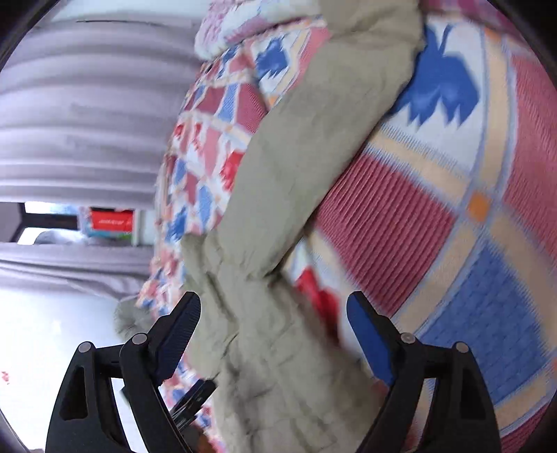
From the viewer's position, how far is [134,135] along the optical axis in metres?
0.766

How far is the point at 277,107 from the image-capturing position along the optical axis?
9.13 inches

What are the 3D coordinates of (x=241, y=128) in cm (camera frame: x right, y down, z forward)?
(-5.5, -18.8, 33.1)

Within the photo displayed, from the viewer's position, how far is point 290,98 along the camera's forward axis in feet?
0.709

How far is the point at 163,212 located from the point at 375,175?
0.924 metres

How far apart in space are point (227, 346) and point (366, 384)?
302 mm

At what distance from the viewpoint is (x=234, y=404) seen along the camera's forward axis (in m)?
0.321

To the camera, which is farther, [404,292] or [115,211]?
[115,211]

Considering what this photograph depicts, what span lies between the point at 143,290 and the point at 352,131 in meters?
1.291

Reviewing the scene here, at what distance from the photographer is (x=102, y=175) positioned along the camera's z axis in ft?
2.591

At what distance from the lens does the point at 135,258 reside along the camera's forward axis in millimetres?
1223

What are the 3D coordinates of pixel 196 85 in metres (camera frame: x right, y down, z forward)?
(-0.314, -0.628, 0.676)

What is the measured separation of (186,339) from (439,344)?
156 mm

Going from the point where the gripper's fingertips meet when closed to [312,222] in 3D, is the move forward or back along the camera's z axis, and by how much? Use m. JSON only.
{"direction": "forward", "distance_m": 0.070}

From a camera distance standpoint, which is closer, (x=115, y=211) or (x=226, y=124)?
(x=226, y=124)

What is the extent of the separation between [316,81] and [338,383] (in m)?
0.302

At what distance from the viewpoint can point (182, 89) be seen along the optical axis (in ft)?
2.545

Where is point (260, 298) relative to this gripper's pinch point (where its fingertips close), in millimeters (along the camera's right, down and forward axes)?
(-15, 34, 113)

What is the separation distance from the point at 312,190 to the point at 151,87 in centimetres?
100.9

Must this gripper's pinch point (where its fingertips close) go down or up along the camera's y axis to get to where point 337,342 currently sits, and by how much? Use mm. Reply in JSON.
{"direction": "down", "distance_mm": 56}

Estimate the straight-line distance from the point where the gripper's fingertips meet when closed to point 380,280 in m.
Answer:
0.080

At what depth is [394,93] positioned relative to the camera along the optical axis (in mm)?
124

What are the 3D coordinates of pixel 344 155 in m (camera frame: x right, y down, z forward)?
(0.058, -0.066, 0.156)

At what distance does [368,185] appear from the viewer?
152 mm

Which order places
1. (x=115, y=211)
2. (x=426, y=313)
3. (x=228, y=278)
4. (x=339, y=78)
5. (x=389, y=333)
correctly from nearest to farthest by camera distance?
1. (x=389, y=333)
2. (x=426, y=313)
3. (x=339, y=78)
4. (x=228, y=278)
5. (x=115, y=211)

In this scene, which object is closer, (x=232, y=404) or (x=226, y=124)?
(x=232, y=404)

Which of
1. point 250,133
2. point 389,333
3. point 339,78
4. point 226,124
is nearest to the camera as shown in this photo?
point 389,333
